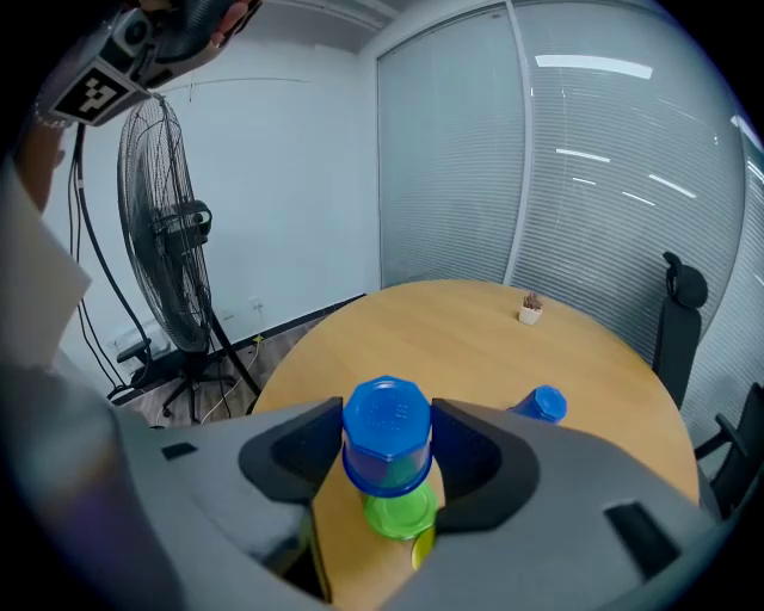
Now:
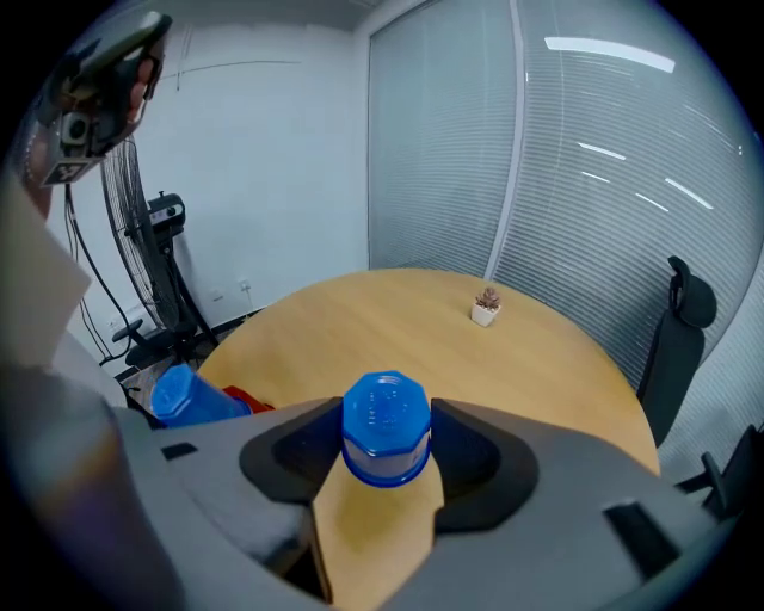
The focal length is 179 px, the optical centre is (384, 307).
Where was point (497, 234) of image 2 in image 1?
[512, 242]
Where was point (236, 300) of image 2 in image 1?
[248, 318]
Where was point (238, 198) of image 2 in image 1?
[250, 216]
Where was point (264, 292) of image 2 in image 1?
[277, 312]
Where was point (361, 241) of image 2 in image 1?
[372, 257]
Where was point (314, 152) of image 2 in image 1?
[325, 170]
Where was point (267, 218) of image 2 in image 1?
[281, 237]
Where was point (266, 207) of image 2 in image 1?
[279, 225]
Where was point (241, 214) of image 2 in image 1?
[254, 232]
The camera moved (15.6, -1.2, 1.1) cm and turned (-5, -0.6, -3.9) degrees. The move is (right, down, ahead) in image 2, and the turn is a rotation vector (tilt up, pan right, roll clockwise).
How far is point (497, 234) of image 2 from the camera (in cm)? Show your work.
Same point in image 1: (512, 242)
Lens distortion: too large to triangulate
Depth by eye ≈ 72.2 cm
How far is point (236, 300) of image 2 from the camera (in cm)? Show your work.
Same point in image 1: (248, 318)
Lens distortion: too large to triangulate
Depth by eye ≈ 131.7 cm
